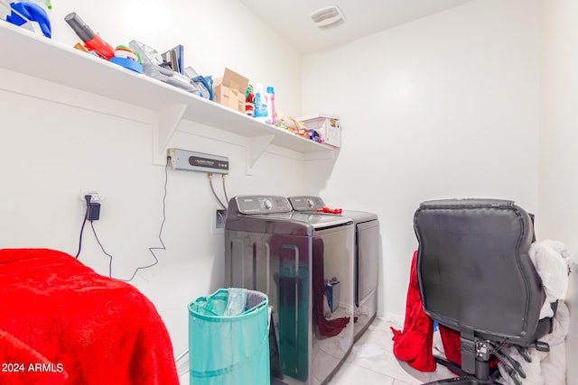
* **the white towel on chair at column 551, row 270 depth (from camera) (m):** 1.4
* **est. distance the white towel on chair at column 551, row 270 to the cardboard box at column 231, row 90 (m):** 1.9
* **lens-to-spot at pixel column 534, row 292 distance (m):** 1.4
* **farther from viewpoint the dryer at column 359, row 257 vs the black electrical cord at column 162, row 224:** dryer
